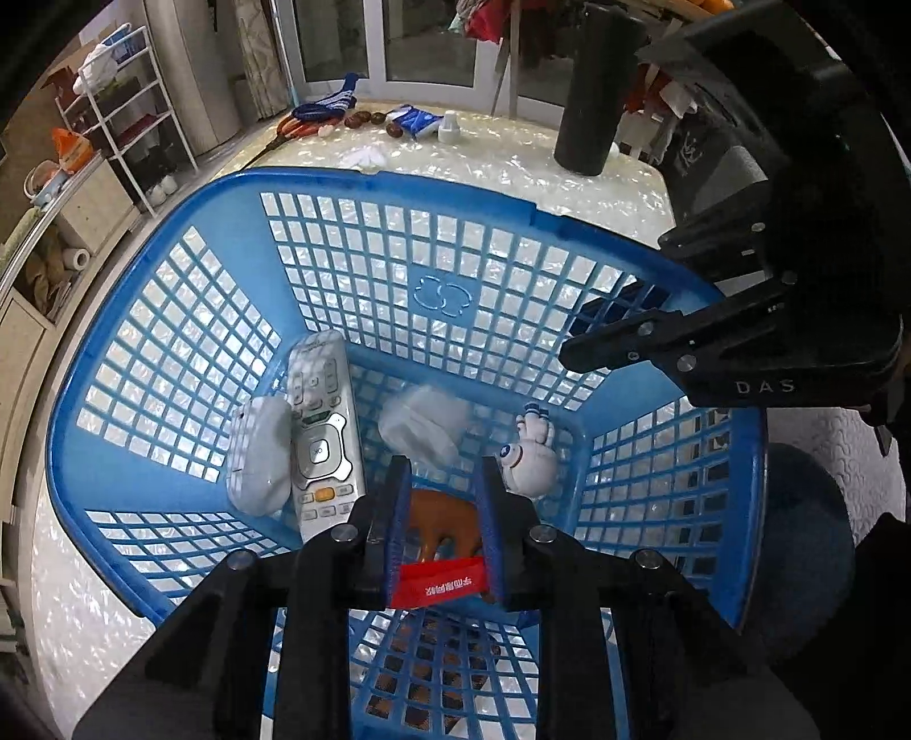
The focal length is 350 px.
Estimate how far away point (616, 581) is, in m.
0.063
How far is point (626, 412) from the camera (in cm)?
17.6
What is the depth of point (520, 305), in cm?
15.7
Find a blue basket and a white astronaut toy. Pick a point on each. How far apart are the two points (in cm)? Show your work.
Blue basket: at (460, 288), depth ≈ 16.2 cm
White astronaut toy: at (526, 463), depth ≈ 18.8 cm
Difference across the image ≈ 9.7 cm
Depth difference = 18.8 - 16.2 = 2.6 cm
Distance = √(difference across the image² + depth difference²) = √(9.7² + 2.6²) = 10.0 cm
